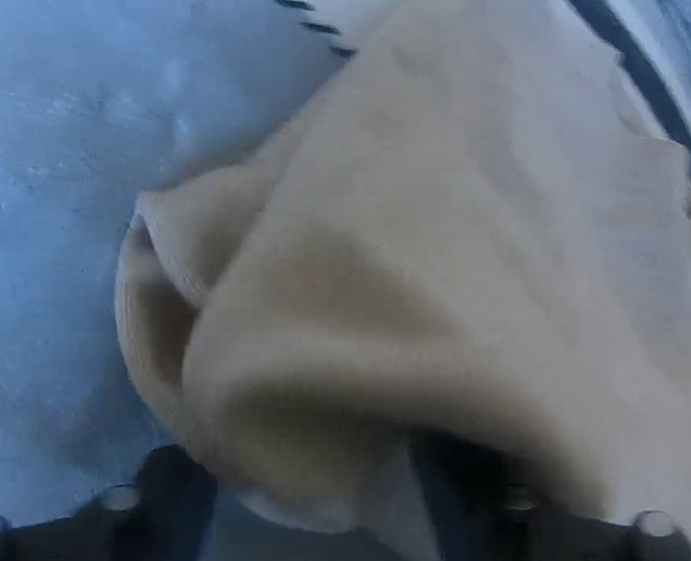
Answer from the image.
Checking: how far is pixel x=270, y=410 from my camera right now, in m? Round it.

0.09

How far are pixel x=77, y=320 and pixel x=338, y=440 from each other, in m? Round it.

0.07

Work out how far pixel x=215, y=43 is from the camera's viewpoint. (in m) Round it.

0.13

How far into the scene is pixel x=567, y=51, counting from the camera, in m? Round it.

0.22

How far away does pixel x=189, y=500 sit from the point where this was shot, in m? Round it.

0.08

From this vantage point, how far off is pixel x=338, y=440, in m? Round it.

0.10

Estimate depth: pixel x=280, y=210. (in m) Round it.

0.11

